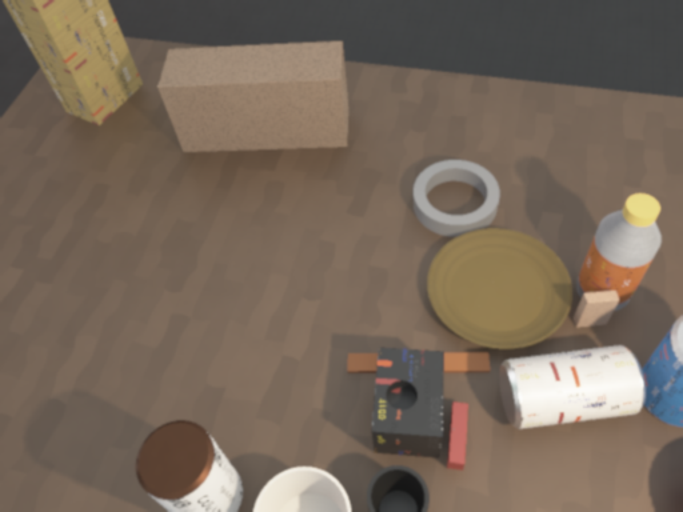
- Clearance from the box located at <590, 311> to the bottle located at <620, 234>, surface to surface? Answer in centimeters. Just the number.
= 0.6
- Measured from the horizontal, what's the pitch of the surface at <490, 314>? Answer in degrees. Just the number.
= 0
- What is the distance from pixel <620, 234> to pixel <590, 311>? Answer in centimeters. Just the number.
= 9.4
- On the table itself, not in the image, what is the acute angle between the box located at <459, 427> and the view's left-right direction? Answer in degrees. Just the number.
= 81
